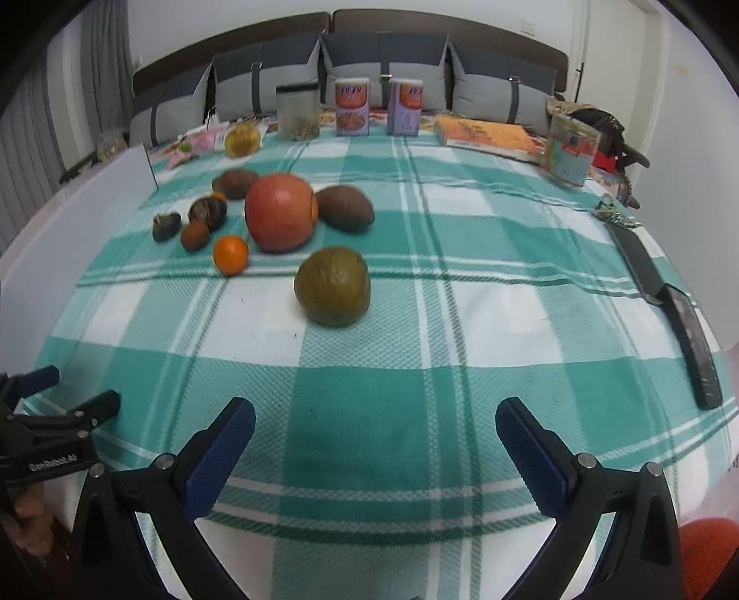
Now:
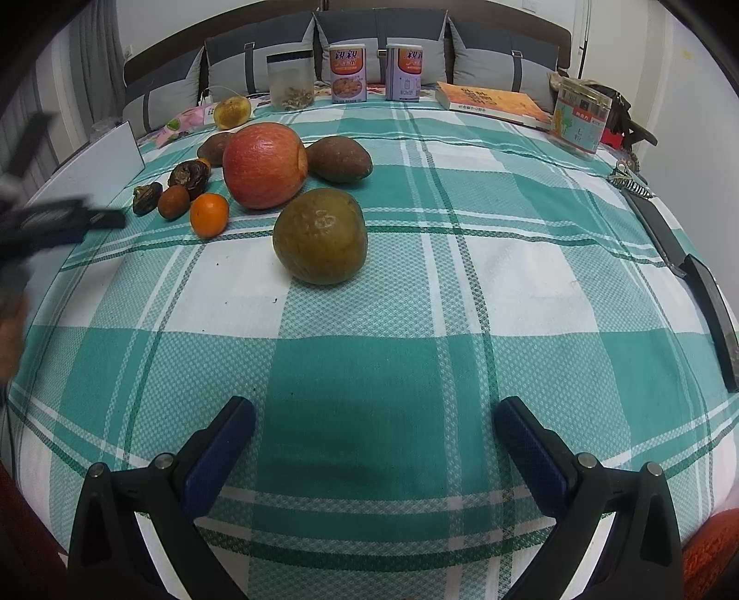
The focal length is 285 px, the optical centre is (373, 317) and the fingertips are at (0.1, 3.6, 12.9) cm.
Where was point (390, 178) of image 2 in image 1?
[389, 224]
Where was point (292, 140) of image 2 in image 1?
[306, 191]
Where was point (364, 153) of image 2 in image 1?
[367, 204]
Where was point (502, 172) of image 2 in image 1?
[489, 216]
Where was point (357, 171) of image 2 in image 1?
[361, 220]
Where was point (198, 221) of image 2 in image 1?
[222, 261]
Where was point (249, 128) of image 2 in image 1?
[267, 177]
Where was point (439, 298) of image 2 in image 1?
[427, 337]
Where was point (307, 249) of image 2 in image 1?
[323, 298]
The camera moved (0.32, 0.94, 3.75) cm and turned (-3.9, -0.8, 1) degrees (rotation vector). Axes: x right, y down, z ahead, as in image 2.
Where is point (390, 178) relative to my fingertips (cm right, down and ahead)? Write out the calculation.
Same point in image 1: (389, 224)
Lens distortion: too large to triangulate
Depth by eye ≈ 21.7 cm
Right of the camera ≈ 1.4 cm
Down from the camera ≈ -11.6 cm
From the fingertips = (right, down, depth) - fingertips = (1.4, -11.6, 21.7) - (0.1, 3.6, 12.9) = (1.3, -15.2, 8.8) cm
Between the fingers? no
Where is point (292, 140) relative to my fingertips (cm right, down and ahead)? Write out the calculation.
Same point in image 1: (306, 191)
Lens distortion: too large to triangulate
Depth by eye ≈ 16.0 cm
Right of the camera ≈ -5.5 cm
Down from the camera ≈ -12.0 cm
From the fingertips = (right, down, depth) - fingertips = (-5.5, -12.0, 16.0) - (0.1, 3.6, 12.9) = (-5.6, -15.6, 3.1) cm
Between the fingers? no
